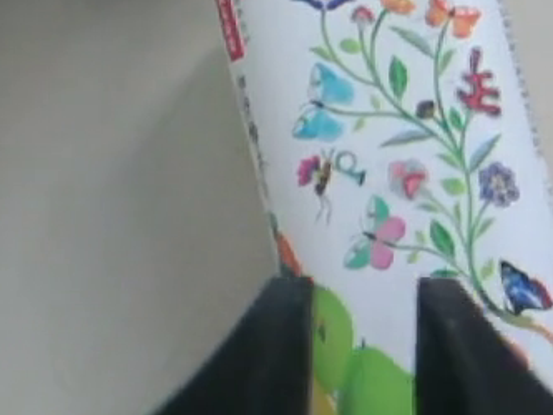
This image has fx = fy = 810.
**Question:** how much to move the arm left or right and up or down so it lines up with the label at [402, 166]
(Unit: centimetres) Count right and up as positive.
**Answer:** [+0.6, +0.7]

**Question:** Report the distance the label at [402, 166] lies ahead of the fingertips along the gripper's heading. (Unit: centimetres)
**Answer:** 4.5

